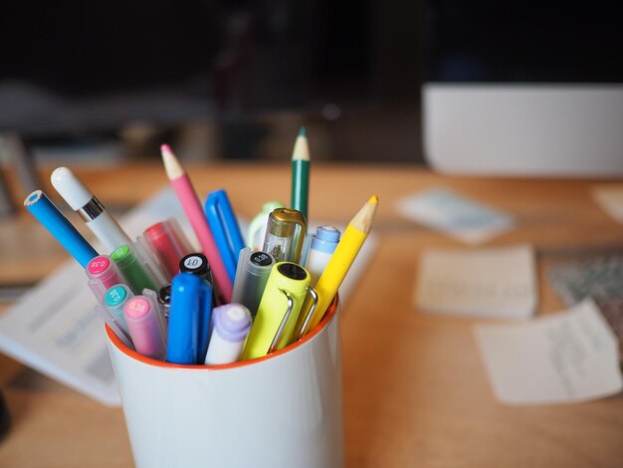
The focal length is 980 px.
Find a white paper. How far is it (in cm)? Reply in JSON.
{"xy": [552, 358], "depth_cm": 49.2}
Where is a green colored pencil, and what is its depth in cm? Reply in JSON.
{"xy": [301, 173], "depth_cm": 39.9}
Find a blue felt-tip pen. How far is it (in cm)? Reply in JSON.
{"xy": [189, 320], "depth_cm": 34.4}
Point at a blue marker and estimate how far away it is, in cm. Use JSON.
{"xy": [224, 229], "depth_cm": 39.7}
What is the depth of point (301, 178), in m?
0.398
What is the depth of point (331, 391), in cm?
38.0
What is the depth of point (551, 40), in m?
0.569
